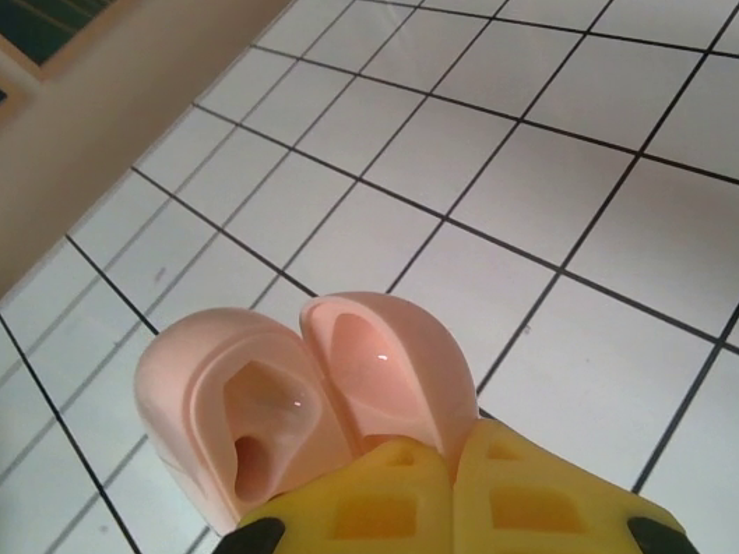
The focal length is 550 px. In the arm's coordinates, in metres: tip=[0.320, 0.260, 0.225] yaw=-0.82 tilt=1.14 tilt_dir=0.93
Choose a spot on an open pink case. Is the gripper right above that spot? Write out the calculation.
Open pink case: at (309, 384)
Where the gripper would land: (453, 460)
Offset right in the picture: about -0.014 m
Offset up in the picture: about 0.007 m
Picture right, in the arm's axes = (cos(yaw), sin(yaw)) = (cos(-0.82), sin(-0.82)) = (0.682, -0.731)
Picture up, in the arm's axes = (-sin(yaw), cos(yaw)) = (0.731, 0.682)
Move = offset right * picture right + offset up * picture up = -0.014 * (0.682, -0.731) + 0.007 * (0.731, 0.682) = (-0.004, 0.015) m
New position = tip + move = (0.320, 0.260) + (-0.004, 0.015) = (0.316, 0.275) m
Length of the move = sqrt((-0.004)^2 + 0.015^2) = 0.016 m
Lined up (within 0.02 m)? 0.016 < 0.02, so yes
